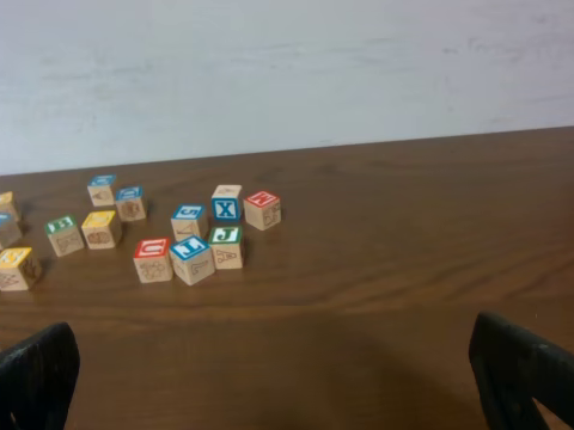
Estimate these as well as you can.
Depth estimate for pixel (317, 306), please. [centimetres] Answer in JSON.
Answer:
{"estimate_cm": 33.0}
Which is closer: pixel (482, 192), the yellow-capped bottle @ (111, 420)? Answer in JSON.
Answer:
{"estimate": null}
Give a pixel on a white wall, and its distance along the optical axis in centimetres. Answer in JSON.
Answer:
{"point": [244, 72], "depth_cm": 55.7}
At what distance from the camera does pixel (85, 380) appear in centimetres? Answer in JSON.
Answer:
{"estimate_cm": 27.7}
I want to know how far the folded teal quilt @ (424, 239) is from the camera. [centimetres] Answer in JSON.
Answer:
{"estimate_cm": null}
